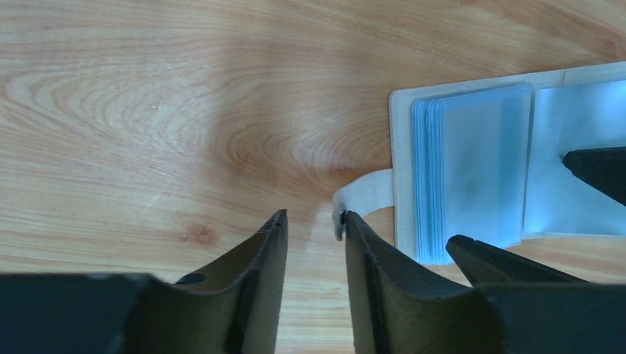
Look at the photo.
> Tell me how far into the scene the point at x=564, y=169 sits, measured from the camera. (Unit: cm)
18.8 centimeters, roughly.
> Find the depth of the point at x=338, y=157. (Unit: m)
Depth: 0.165 meters.
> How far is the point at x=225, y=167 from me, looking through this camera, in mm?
The depth is 152 millimeters.
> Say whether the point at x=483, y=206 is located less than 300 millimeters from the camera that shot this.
Yes
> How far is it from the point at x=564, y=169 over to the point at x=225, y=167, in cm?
~19.4 centimeters
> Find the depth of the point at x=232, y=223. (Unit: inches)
Its depth is about 6.3 inches.
